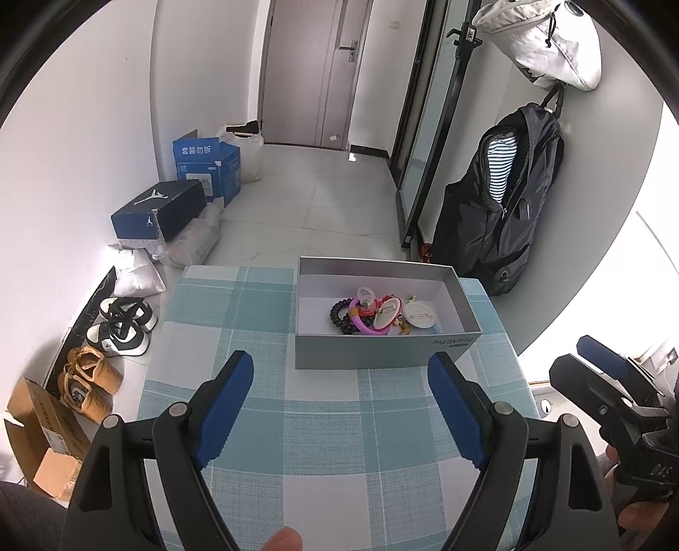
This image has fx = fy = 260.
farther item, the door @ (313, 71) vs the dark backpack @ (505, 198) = the door
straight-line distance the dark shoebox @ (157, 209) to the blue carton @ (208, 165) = 0.48 metres
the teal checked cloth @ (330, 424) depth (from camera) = 0.22 metres
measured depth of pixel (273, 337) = 0.27 metres
